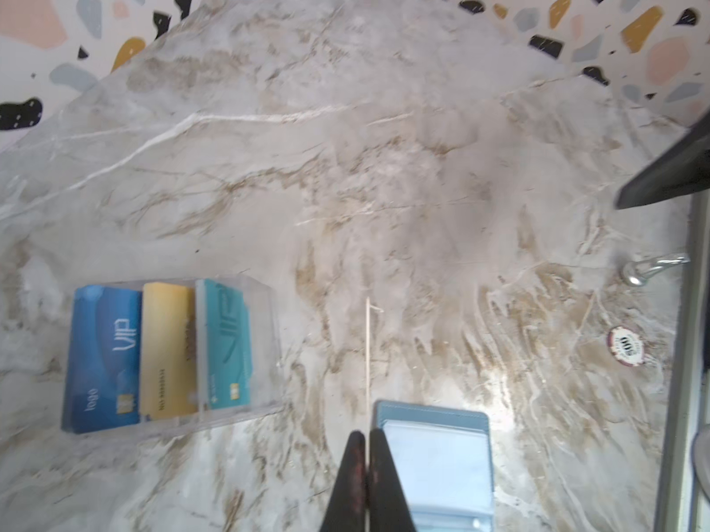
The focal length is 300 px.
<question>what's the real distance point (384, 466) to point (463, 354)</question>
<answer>23.6 centimeters</answer>
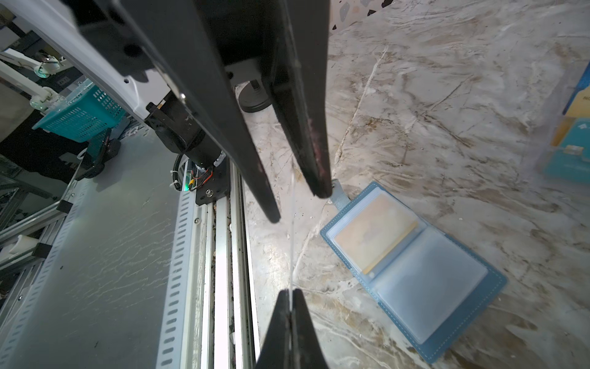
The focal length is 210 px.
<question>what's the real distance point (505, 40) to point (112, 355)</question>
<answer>75.5 centimeters</answer>
